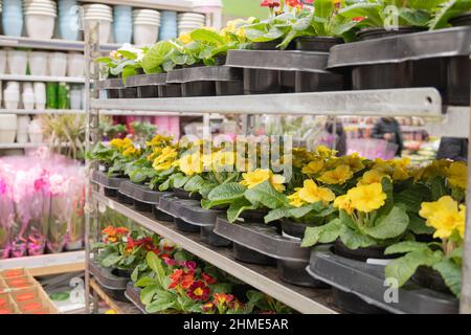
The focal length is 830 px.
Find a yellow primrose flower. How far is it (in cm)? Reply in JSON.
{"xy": [444, 217], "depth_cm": 95.2}
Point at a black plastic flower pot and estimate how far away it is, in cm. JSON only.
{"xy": [400, 75], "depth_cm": 99.3}
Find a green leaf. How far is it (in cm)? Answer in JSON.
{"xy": [411, 265], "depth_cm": 94.6}
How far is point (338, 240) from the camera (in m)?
1.08
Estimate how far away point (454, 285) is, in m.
0.92
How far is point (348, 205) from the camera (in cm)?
107.5
